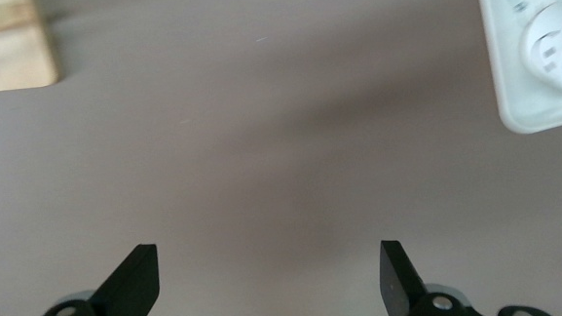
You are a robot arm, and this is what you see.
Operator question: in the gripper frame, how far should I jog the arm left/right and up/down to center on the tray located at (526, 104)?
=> It's 0.28 m right and 0.04 m up.
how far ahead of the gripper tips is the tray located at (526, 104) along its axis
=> Approximately 0.28 m.
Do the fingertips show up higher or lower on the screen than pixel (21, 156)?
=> In the shot, the fingertips appear lower than pixel (21, 156).
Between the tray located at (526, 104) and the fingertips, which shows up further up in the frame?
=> The tray located at (526, 104) is further up in the frame.
